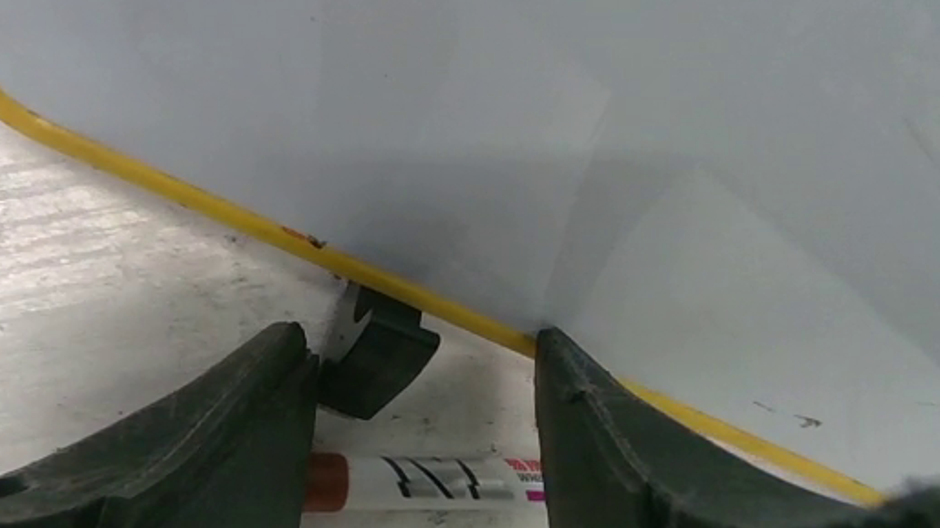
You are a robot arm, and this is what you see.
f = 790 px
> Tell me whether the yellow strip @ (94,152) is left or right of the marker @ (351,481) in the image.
left
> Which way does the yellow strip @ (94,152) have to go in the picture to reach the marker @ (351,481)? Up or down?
down
